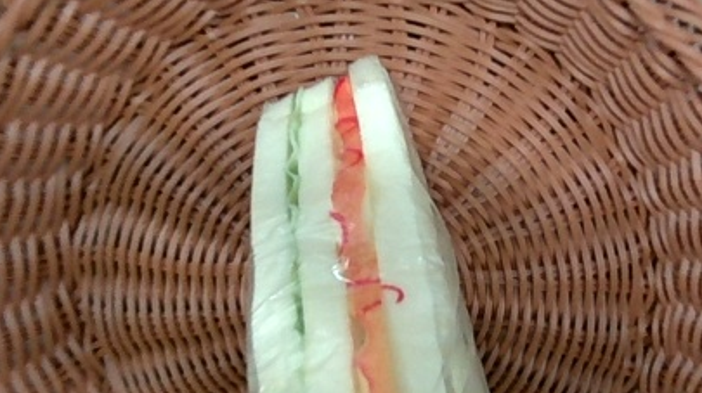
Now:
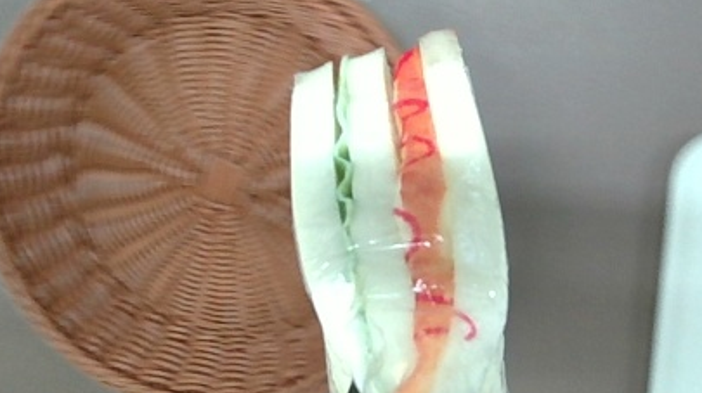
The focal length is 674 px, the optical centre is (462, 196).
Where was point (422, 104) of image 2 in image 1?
moved
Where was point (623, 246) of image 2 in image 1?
out of view
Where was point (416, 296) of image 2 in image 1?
moved
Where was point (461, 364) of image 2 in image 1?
moved
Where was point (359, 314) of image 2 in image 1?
moved
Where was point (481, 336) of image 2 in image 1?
moved
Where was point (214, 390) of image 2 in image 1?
out of view
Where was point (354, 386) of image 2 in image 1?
on the gripper
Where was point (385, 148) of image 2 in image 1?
moved
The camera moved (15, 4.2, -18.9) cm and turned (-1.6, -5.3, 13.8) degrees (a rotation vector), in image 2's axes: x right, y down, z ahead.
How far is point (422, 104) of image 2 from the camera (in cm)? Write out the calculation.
Match in image 1: it moved, so can't triangulate
Estimated depth ~ 17.7 cm
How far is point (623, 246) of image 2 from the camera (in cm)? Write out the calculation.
Match in image 1: out of view, so can't triangulate
Estimated depth ~ 45.6 cm
